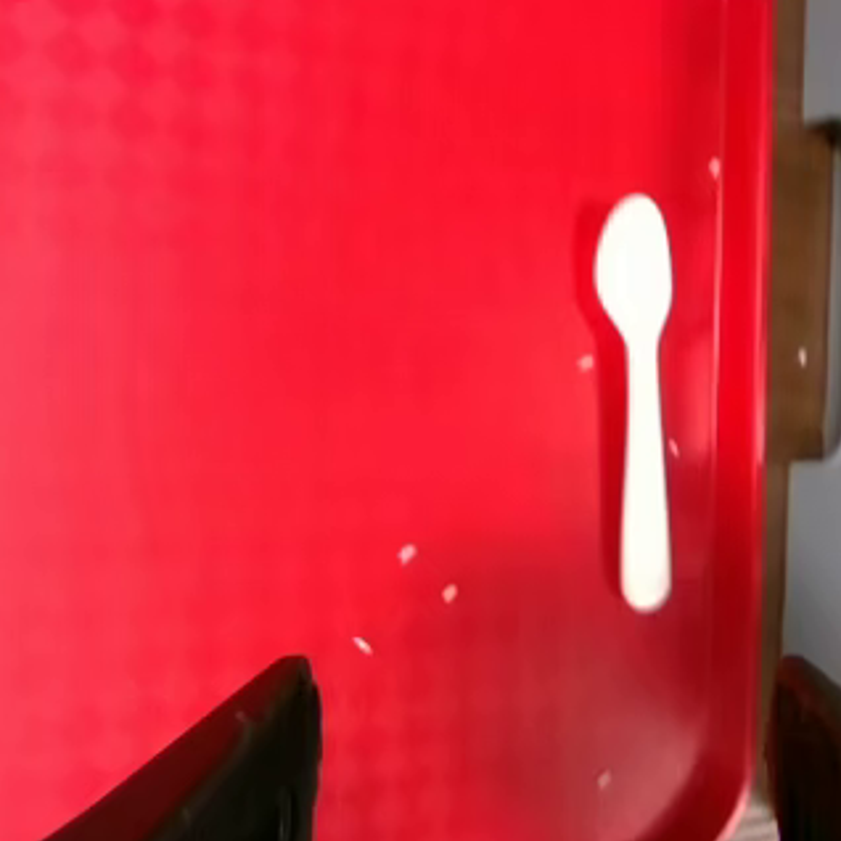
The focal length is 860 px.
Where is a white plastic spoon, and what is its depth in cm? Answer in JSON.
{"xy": [636, 265], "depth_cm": 33.0}
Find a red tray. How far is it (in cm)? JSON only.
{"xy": [265, 138], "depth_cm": 28.2}
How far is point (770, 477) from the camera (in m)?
0.374
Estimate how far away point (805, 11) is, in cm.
38.2
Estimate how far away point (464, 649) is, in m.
0.311
